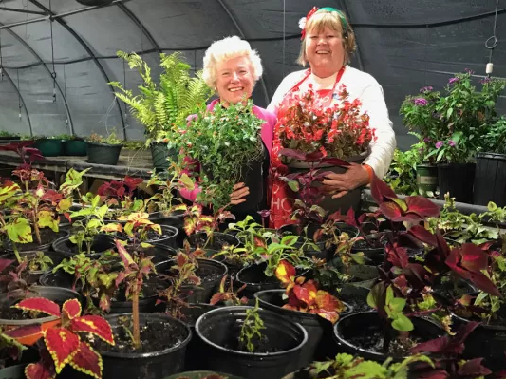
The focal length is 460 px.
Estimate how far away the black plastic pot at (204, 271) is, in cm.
134.9
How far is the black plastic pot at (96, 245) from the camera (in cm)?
170.3
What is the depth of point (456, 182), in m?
2.959
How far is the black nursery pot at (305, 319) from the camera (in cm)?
107.2
